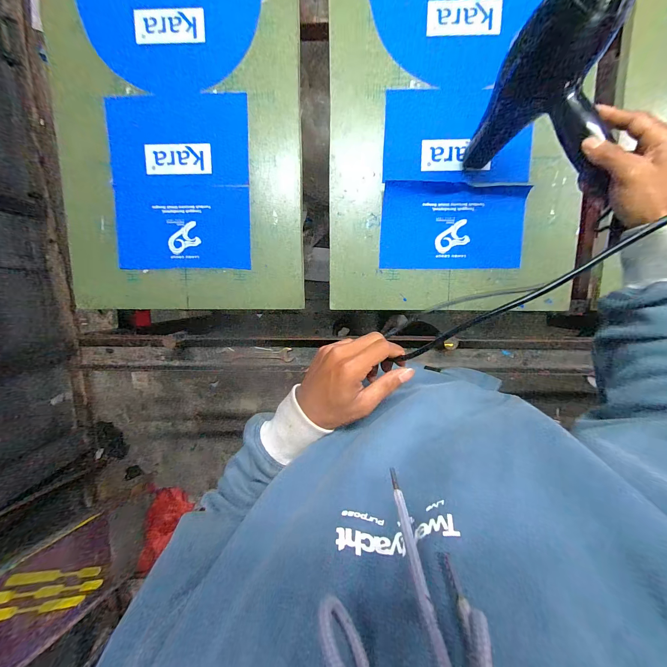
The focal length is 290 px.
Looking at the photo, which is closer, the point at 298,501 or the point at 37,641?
the point at 298,501

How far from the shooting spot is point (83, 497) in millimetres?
1327

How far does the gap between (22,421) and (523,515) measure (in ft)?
5.70

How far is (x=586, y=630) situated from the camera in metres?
0.14

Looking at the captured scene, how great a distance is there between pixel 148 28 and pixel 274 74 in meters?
0.23

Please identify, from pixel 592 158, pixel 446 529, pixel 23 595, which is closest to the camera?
pixel 446 529

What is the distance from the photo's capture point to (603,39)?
11.07 inches

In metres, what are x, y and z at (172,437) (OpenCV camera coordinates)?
(-0.838, 0.543, 1.497)

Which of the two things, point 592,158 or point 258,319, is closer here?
point 592,158

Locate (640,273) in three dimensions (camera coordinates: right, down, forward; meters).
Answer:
(0.312, -0.061, 0.292)

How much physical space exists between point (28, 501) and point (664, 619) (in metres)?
1.90

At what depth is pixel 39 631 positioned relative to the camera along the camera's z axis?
1095 mm

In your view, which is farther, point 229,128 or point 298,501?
point 229,128

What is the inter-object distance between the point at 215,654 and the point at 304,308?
1.508 feet

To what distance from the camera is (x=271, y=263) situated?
53.9 cm

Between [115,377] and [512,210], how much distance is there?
5.562ft

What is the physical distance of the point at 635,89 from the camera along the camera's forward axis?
1.604 feet

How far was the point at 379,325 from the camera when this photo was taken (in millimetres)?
555

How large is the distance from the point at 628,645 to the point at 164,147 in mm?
762

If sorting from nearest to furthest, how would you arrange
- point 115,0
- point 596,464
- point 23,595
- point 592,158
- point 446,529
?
1. point 446,529
2. point 596,464
3. point 592,158
4. point 115,0
5. point 23,595

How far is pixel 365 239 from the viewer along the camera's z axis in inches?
20.76

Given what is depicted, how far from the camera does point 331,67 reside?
0.49 meters

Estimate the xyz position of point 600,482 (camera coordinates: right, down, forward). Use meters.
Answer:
(0.186, 0.104, 0.200)
